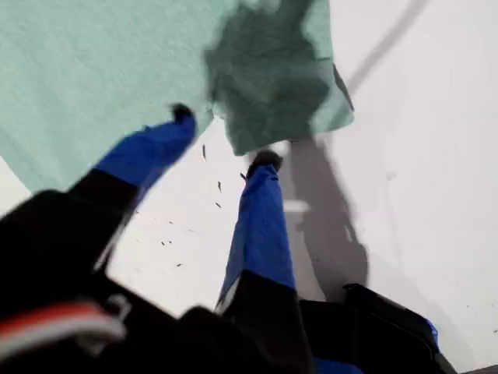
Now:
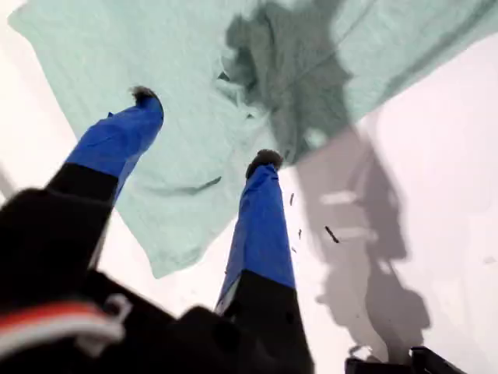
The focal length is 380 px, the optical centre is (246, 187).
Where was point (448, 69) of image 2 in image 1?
out of view
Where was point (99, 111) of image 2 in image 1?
[1, 89]
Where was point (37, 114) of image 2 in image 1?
out of view
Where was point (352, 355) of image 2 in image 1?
hidden
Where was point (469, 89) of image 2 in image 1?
out of view
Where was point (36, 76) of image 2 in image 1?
out of view
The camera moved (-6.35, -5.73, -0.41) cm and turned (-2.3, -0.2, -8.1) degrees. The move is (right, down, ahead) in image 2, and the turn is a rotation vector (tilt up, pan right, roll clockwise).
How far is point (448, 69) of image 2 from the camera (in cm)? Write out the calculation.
Match in image 1: out of view, so can't triangulate
Depth: about 20.2 cm
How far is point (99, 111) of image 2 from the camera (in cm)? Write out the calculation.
Match in image 1: (1, 89)
Lens distortion: small
With the camera's turn undone = (1, 89) rotated by (2.3, 0.2, 8.1) degrees = (17, 39)
Shift in x = 17 - 99 = -82 px
Pixels from centre = 17 - 246 = -229 px
Depth = (focal length * move right - pixels from centre * move ahead) / shift = (380 * (-6.35) - (-229) * (-0.41)) / (-82) = (-2413 - 93.89) / (-82) = -2506.89 / (-82) = 30.6 cm
